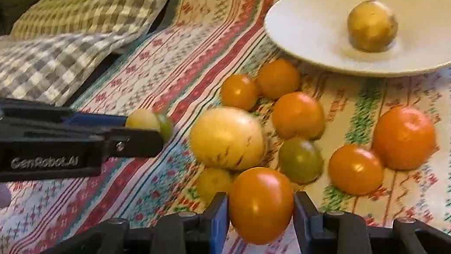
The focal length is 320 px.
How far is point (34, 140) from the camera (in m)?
0.108
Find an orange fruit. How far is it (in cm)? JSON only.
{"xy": [404, 141], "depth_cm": 19.2}
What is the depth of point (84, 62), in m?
0.364
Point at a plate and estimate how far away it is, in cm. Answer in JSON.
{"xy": [307, 23], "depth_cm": 33.9}
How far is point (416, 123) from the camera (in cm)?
19.3
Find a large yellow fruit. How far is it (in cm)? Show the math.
Position in the image: (227, 137)
Opposite edges: (190, 133), (266, 143)
Size in pixels = sqrt((266 - 190)^2 + (143 - 133)^2) = 77 px
True size ≈ 5.2 cm
Distance = focal length * true size / size in pixels = 320 * 5.2 / 77 = 21.6 cm
